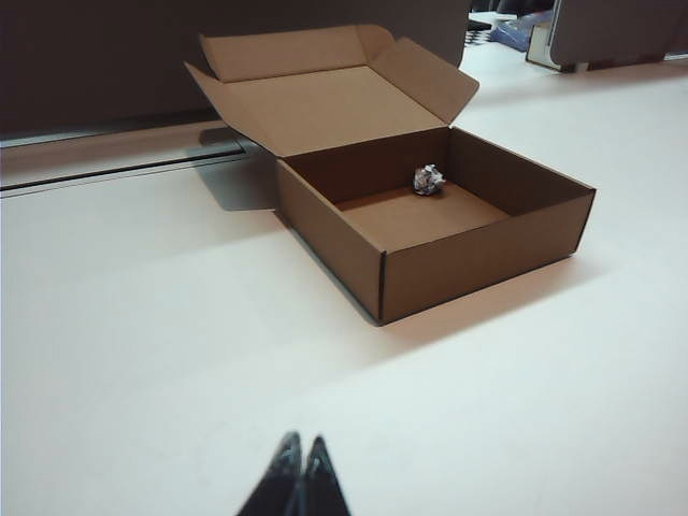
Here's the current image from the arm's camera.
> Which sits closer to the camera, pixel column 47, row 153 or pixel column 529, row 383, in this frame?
Pixel column 529, row 383.
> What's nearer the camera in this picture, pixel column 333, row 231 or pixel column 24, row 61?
Pixel column 333, row 231.
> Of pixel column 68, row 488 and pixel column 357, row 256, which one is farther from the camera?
Pixel column 357, row 256.
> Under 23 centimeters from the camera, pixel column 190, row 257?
No.
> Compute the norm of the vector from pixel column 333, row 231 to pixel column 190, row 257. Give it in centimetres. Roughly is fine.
Roughly 13 centimeters.
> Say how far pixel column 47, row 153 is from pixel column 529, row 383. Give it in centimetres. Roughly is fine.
Roughly 61 centimeters.
